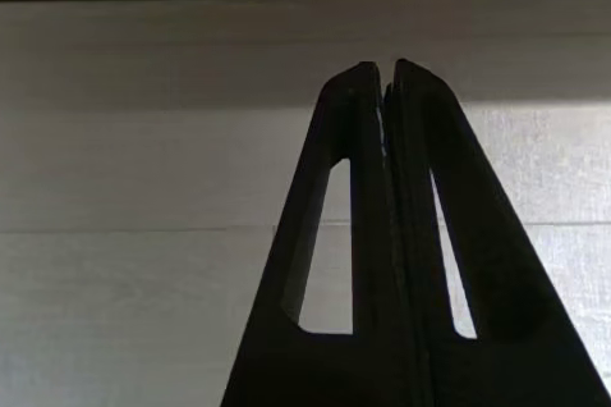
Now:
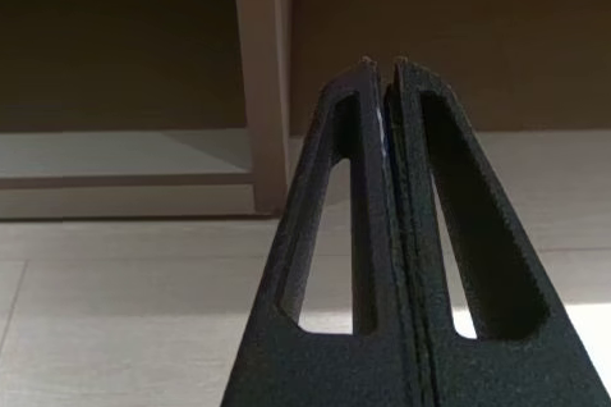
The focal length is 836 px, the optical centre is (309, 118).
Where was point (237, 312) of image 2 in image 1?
[230, 108]
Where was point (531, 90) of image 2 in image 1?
out of view
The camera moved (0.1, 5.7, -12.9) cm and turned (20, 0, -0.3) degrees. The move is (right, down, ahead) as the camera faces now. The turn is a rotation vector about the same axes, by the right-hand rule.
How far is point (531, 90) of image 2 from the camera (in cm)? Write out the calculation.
In image 1: out of view, so can't triangulate
Depth ≈ 111.6 cm
